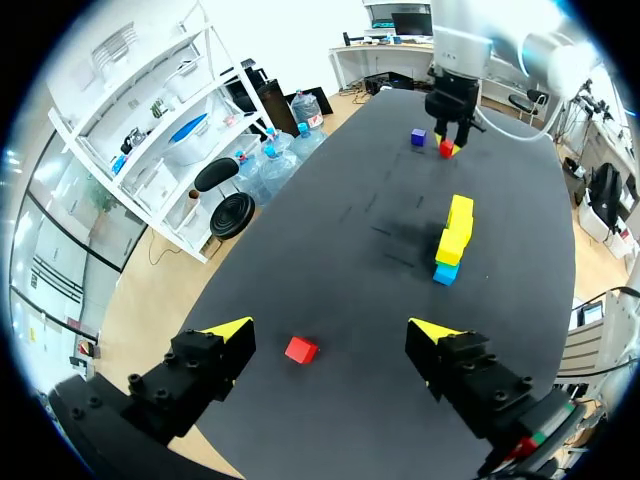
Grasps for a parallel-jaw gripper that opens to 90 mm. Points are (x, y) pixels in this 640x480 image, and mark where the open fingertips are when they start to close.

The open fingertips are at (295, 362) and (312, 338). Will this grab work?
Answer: Yes

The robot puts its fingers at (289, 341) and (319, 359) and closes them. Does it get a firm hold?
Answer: Yes

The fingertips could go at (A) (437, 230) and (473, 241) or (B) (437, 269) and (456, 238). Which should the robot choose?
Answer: A

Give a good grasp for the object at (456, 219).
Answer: [[438, 230], [472, 243]]

